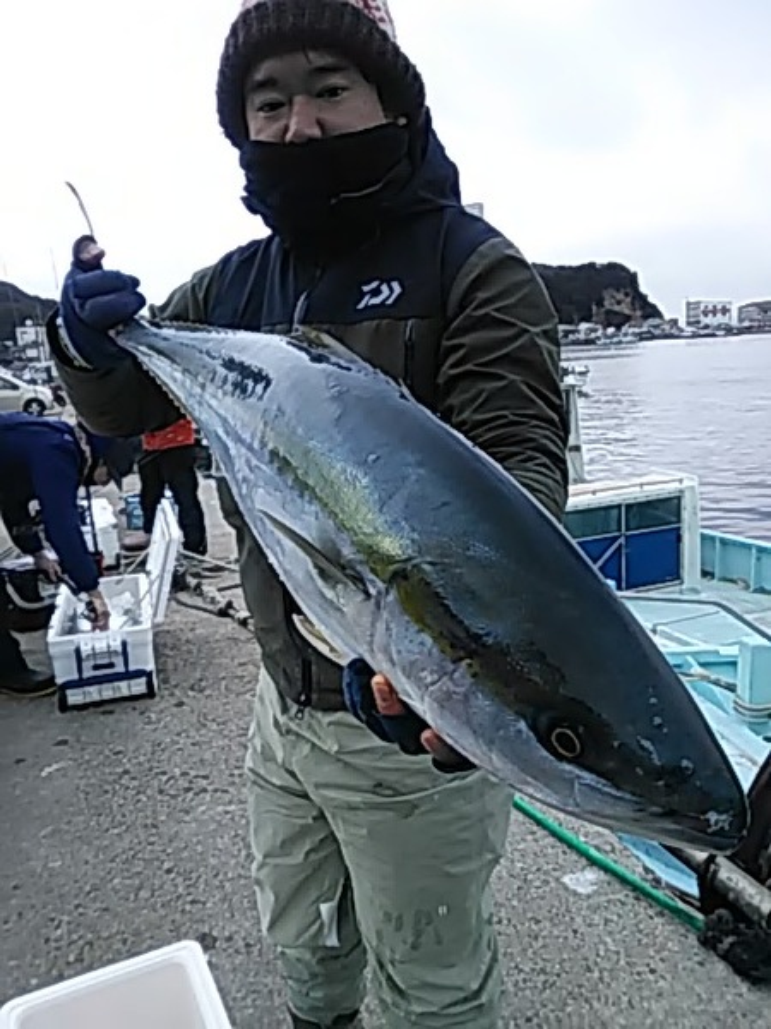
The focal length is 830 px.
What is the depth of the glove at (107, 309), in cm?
86.0
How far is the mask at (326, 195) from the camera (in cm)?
93.0
